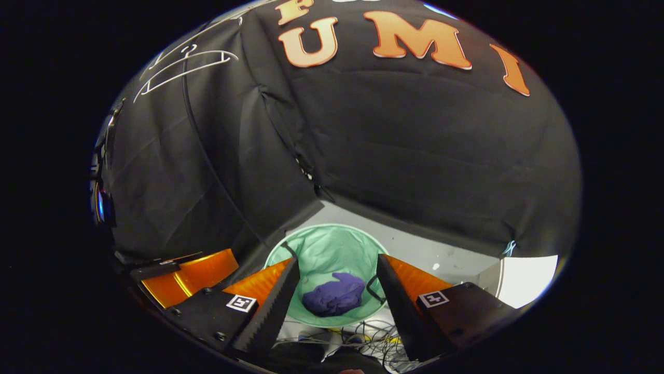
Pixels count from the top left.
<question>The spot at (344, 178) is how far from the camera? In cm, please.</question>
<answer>94.5 cm.</answer>
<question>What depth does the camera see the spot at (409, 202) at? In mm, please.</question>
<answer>793 mm.</answer>
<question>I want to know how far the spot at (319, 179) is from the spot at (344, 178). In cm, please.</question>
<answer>20.1 cm.</answer>
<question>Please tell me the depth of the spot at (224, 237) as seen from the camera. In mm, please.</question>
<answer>886 mm.</answer>
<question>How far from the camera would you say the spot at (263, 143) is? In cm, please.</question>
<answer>90.4 cm.</answer>
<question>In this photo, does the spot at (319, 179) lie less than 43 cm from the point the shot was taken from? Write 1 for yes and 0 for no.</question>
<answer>0</answer>
